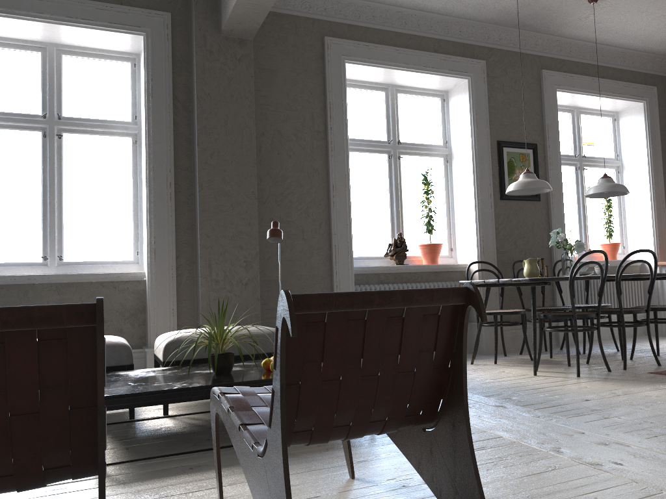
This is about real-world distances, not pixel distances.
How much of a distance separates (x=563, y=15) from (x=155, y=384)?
16.9 ft

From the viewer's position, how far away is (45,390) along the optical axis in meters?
1.14

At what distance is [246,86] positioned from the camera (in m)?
4.67

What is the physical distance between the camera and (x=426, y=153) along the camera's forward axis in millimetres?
6031

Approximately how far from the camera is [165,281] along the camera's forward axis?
14.7 ft

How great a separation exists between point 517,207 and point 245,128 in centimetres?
293

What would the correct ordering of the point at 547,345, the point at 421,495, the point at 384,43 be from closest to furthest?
the point at 421,495 < the point at 384,43 < the point at 547,345

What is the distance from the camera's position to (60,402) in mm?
1155

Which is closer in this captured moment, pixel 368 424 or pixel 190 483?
pixel 368 424

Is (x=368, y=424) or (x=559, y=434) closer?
(x=368, y=424)

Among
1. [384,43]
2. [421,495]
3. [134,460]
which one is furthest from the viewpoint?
[384,43]

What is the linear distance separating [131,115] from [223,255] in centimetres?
150

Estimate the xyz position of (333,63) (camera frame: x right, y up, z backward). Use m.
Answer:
(-0.22, 1.68, -5.20)

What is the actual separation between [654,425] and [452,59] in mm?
4085

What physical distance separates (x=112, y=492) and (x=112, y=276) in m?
2.68

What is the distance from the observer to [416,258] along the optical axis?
19.3 feet

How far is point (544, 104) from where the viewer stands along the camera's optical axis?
619cm

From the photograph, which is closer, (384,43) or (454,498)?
(454,498)

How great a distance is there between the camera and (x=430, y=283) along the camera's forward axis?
221 inches

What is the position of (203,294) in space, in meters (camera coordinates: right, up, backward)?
(-1.18, -0.35, -4.41)

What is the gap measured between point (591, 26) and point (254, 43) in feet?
11.5

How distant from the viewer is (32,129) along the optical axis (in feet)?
14.9

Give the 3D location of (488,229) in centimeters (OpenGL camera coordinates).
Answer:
(131, 20, -577)
